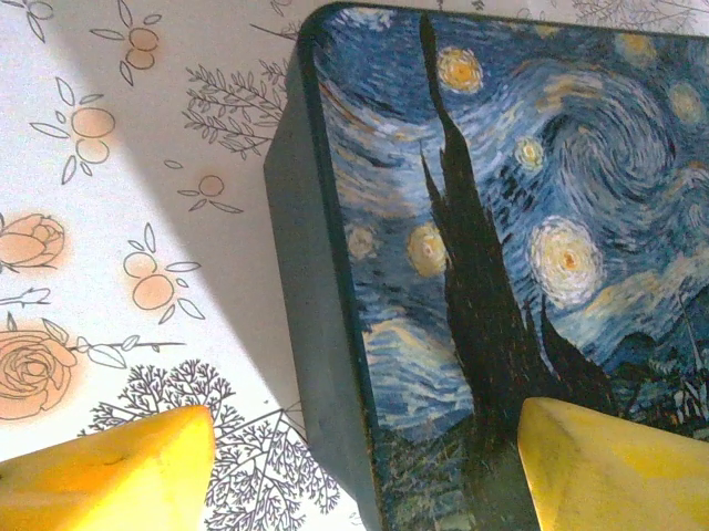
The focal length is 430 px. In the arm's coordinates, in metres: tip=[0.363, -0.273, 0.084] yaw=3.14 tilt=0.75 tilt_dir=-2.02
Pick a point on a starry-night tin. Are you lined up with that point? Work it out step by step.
Starry-night tin: at (489, 183)
Going straight down, the gripper lands at: (366, 423)
Gap right in the image ≈ 0.031 m
Gap up in the image ≈ 0.056 m
Image right, in the arm's axes = (cos(yaw), sin(yaw)) = (cos(3.14), sin(3.14)) = (-1.000, 0.002)
Image up, in the arm's axes = (-sin(yaw), cos(yaw)) = (-0.002, -1.000)
Move = gap right × image right + gap up × image up = 0.031 × (-1.000, 0.002) + 0.056 × (-0.002, -1.000) = (-0.031, -0.056) m
Target = tip + move = (0.363, -0.273) + (-0.031, -0.056) = (0.332, -0.329) m
Length of the move = √((-0.031)² + (-0.056)²) = 0.064 m
Lined up (within 0.02 m)? 0.064 ≥ 0.02, so no
